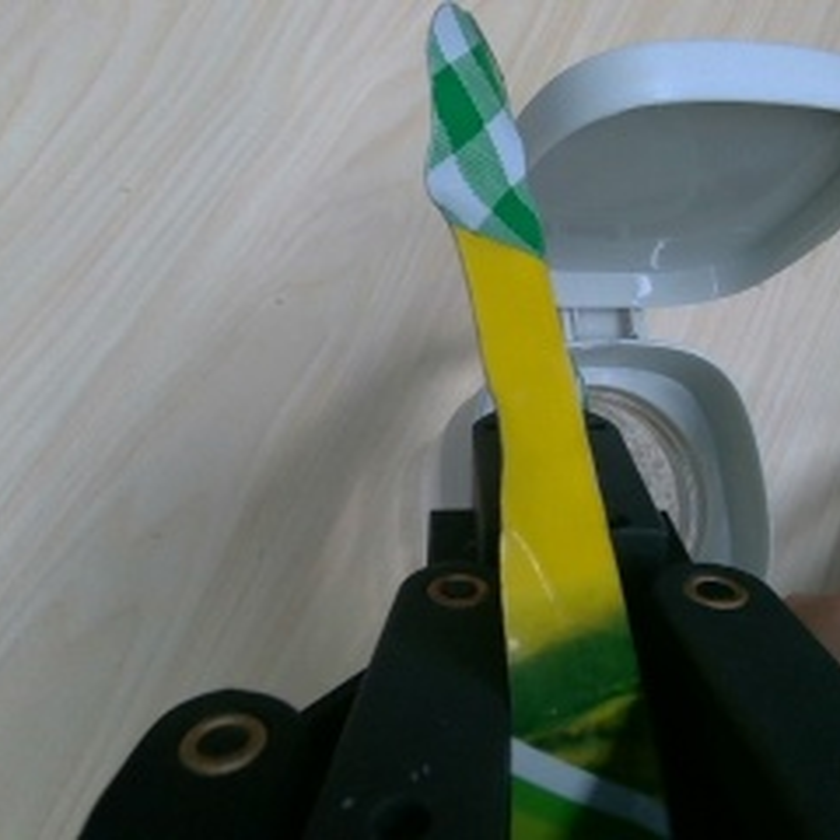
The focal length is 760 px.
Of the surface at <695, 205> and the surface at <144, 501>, the surface at <695, 205> is higher.
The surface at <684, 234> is 12.4 cm above the table.
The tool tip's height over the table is 16.4 cm.
